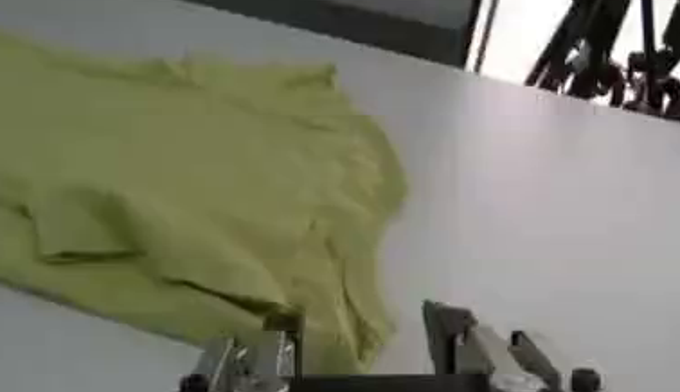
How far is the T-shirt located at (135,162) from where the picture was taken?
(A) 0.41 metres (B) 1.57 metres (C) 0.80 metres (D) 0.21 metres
(A) 0.41 metres
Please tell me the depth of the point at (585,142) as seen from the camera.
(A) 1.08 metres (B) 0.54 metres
(B) 0.54 metres
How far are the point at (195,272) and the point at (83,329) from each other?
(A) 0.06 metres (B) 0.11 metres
(A) 0.06 metres
